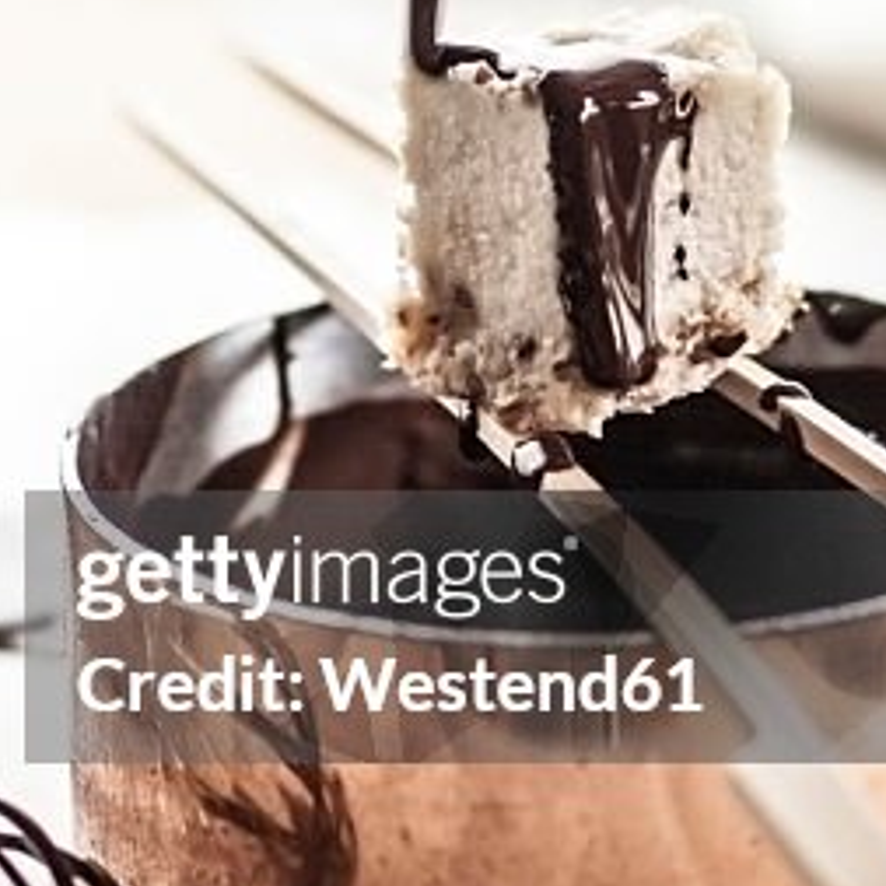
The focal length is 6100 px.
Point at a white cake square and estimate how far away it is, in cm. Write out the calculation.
Pixel: (590, 218)
Edges: (439, 386), (751, 43)
Span in the image = √((751 - 439)² + (386 - 43)²) = 464 px
True span ≈ 5.6 cm
Distance from the camera = focal length · true span / span in the image = 6100 · 5.6 / 464 = 73.6 cm
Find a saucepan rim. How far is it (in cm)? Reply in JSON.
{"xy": [639, 632], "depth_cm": 71.0}
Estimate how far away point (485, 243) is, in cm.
73.5
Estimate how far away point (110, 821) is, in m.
0.741
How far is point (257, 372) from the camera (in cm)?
81.6
